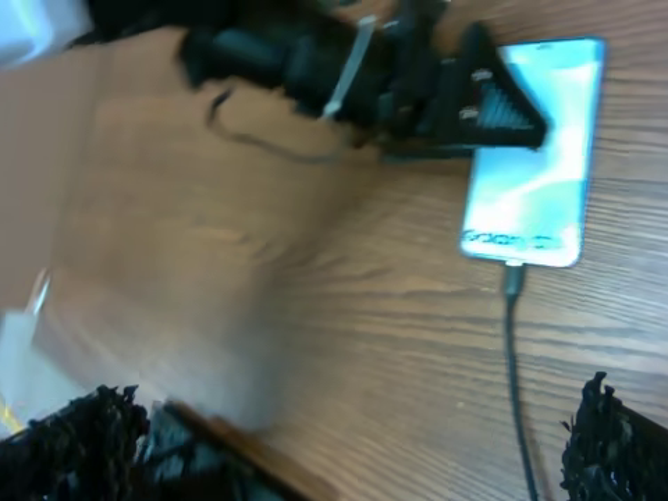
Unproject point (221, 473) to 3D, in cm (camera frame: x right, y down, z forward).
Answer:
(-9.6, 19.4, 39.6)

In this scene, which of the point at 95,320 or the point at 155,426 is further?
the point at 95,320

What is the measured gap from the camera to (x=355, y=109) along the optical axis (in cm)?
25.8

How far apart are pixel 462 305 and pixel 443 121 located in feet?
0.460

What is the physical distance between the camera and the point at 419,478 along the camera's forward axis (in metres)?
0.325

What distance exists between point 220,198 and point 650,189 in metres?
0.416

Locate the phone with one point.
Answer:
[537, 153]

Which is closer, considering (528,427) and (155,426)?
(528,427)

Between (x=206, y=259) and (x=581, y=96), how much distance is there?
1.320ft

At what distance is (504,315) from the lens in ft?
1.004

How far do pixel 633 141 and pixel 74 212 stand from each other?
31.01 inches

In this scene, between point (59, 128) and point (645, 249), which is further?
point (59, 128)

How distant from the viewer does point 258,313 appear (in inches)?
17.95

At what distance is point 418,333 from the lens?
345mm

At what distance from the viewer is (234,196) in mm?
511

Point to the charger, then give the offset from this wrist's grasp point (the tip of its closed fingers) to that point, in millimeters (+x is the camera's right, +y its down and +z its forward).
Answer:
(515, 369), offset (117, 45, 201)

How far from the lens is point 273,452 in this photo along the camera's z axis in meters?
0.414

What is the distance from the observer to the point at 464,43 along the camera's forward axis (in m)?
0.241

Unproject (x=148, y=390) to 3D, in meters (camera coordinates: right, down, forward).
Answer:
(-0.221, 0.167, 0.551)
